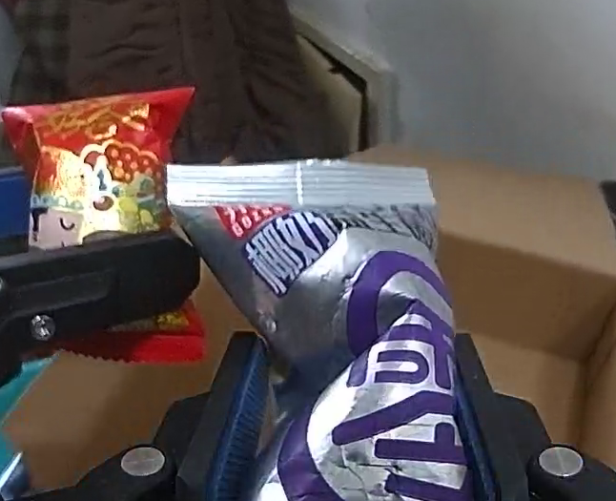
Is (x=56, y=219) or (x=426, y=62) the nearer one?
(x=56, y=219)

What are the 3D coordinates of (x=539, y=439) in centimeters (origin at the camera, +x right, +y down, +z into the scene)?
(3.5, 3.0, 8.4)

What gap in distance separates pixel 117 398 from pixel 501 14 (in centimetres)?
56.4

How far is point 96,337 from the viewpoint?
0.12 meters

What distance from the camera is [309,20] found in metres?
1.04

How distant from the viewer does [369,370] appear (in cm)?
8.8

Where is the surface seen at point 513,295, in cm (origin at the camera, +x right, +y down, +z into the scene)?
(12.6, 2.9, 34.8)

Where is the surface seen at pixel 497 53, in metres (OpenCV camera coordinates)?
(0.220, -0.228, 0.633)

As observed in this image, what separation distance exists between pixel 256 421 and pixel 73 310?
0.04 m

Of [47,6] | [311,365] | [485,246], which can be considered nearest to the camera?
[311,365]

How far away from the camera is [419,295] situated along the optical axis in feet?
0.33

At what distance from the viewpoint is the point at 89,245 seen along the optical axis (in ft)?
0.37

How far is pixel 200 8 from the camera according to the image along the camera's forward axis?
2.486ft

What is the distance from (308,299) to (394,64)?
808 mm

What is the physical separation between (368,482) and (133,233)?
0.238 ft

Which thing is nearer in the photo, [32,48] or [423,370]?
[423,370]

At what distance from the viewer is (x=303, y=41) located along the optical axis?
1.05 meters

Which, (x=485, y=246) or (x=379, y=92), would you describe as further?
(x=379, y=92)

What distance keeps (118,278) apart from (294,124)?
0.79 meters

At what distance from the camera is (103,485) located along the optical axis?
0.08 m

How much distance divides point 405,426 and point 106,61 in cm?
73.4

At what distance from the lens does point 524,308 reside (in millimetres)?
351

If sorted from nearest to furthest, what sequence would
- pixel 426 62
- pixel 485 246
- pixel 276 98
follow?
1. pixel 485 246
2. pixel 426 62
3. pixel 276 98
